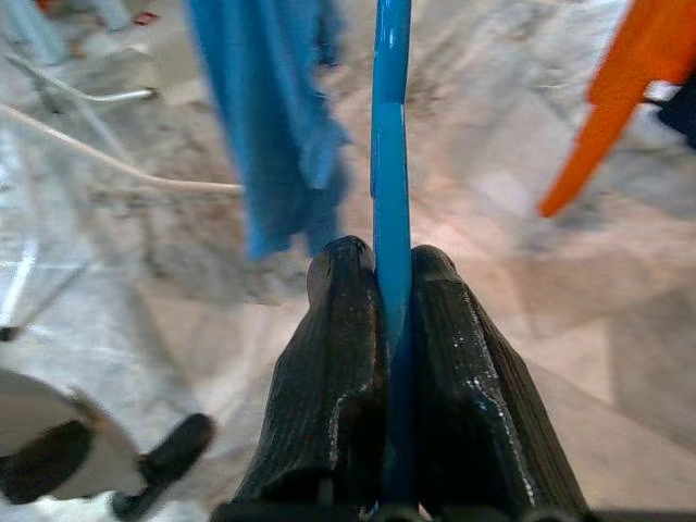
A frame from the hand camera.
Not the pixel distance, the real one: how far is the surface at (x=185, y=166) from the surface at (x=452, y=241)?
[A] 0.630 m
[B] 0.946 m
A
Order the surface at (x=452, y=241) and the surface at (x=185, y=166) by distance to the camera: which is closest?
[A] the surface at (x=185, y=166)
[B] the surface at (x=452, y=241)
B
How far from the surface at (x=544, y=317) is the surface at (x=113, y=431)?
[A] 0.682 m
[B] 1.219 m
A
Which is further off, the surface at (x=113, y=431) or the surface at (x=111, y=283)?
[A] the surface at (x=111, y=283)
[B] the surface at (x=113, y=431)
A
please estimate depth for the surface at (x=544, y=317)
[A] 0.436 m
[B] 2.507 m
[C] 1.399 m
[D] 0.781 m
D
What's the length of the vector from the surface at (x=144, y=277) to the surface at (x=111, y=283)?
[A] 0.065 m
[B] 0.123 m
A
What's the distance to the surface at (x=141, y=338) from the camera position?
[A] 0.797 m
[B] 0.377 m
A
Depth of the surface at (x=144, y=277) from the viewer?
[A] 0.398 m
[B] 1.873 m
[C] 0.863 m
C
